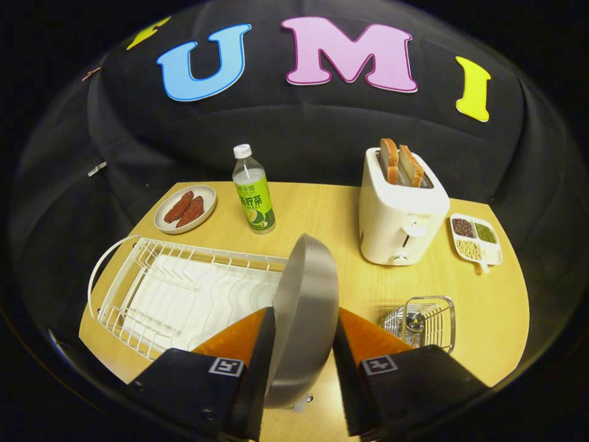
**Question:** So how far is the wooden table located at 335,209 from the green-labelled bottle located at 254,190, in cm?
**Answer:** 22 cm.

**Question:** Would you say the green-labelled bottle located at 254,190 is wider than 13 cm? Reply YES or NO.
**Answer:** NO.

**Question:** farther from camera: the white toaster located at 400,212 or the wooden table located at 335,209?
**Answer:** The wooden table.

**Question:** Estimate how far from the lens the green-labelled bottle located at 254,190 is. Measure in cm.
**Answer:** 34 cm.

